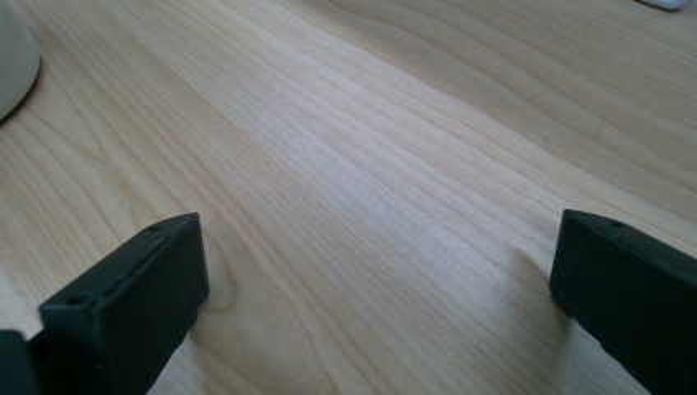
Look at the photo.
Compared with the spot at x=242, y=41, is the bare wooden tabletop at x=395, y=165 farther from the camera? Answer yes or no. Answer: No.
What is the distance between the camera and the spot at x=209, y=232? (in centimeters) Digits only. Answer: 10.2
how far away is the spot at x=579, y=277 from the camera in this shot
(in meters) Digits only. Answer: 0.075
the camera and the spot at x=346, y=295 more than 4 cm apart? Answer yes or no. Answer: Yes.
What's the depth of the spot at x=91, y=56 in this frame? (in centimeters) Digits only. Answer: 13.4
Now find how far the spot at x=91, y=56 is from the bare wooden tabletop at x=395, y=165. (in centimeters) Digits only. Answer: 12.2
